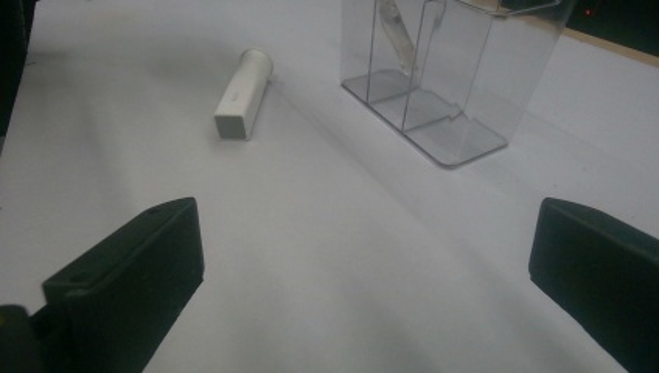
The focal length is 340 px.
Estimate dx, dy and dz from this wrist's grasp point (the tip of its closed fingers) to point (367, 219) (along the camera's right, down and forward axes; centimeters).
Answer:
(1.0, 1.0, 5.7)

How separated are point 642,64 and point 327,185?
1.130 feet

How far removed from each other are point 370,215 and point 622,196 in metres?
0.14

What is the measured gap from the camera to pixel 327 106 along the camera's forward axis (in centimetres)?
25.0

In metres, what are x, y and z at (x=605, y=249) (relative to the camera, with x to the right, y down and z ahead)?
(0.056, 0.013, 0.068)

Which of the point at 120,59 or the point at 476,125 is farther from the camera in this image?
the point at 120,59

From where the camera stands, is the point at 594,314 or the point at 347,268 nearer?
the point at 594,314

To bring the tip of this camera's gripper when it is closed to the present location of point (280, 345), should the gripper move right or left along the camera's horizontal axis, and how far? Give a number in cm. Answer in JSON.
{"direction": "left", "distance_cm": 2.7}

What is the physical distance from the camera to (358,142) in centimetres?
21.8

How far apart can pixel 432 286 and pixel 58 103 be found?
0.28 meters

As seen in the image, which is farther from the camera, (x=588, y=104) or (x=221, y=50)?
(x=221, y=50)

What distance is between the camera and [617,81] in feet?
0.96

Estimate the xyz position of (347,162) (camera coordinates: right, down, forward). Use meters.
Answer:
(0.011, -0.014, 0.203)

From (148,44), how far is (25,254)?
25.1 centimetres

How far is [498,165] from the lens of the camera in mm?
204

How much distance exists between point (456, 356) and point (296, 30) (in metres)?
0.35

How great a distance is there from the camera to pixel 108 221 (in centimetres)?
16.4

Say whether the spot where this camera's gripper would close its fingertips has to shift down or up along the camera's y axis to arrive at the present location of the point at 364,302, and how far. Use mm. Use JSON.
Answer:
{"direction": "down", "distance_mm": 40}

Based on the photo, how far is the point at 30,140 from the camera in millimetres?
210

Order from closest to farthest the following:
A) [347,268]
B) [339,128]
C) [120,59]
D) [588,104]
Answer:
[347,268] < [339,128] < [588,104] < [120,59]

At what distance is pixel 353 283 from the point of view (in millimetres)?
143

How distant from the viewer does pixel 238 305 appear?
0.443 feet

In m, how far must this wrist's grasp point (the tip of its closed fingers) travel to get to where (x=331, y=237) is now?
0.05

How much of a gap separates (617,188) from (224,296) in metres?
0.22

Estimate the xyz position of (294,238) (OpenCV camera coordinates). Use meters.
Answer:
(-0.016, 0.025, 0.160)

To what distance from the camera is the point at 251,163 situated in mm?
199

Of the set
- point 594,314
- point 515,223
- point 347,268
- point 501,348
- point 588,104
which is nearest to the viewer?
point 594,314
